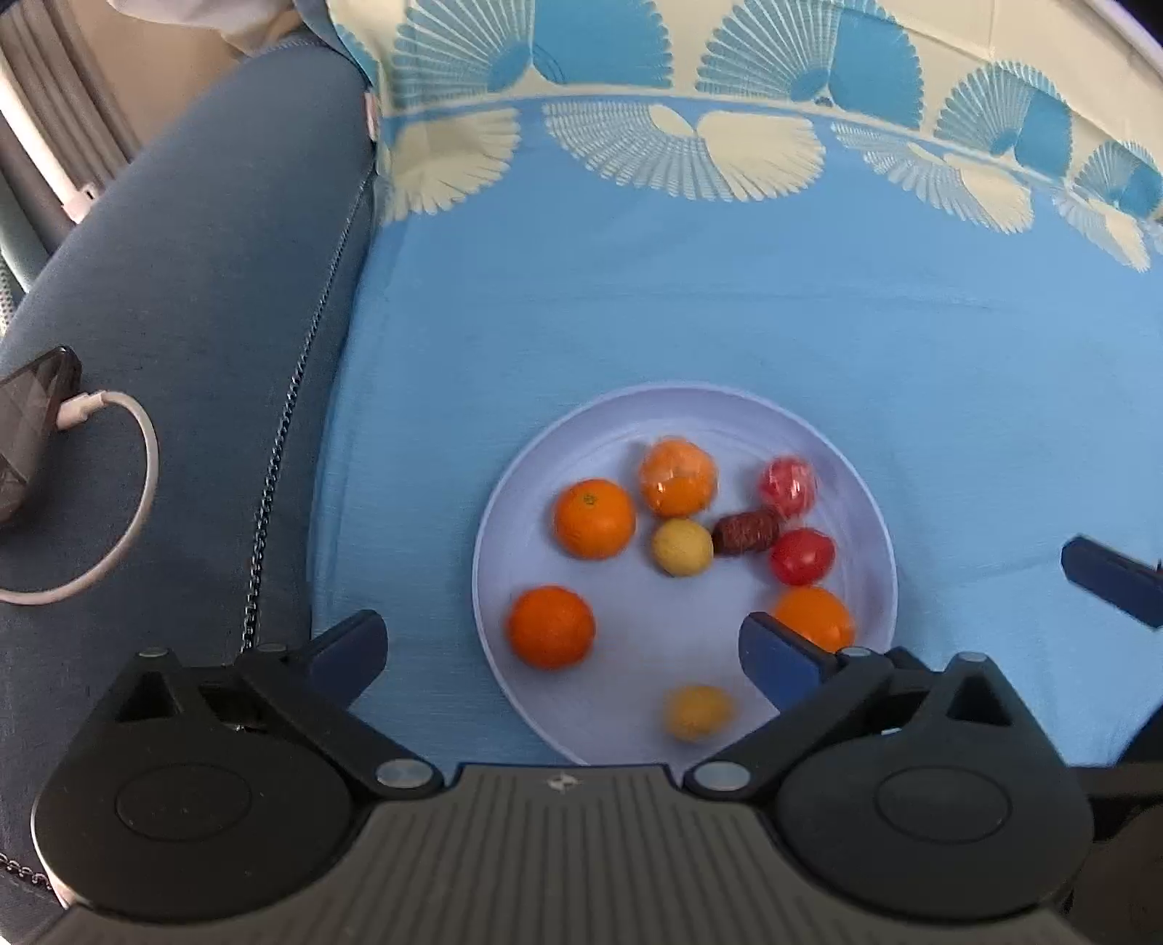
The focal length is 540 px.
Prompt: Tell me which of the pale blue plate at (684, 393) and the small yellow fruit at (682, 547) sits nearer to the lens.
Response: the small yellow fruit

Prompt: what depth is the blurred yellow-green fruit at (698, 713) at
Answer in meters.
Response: 0.218m

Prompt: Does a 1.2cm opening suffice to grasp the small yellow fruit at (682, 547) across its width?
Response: no

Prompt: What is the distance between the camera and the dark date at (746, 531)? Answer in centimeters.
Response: 24.8cm

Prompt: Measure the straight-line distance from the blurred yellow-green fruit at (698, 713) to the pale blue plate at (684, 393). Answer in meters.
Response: 0.162m

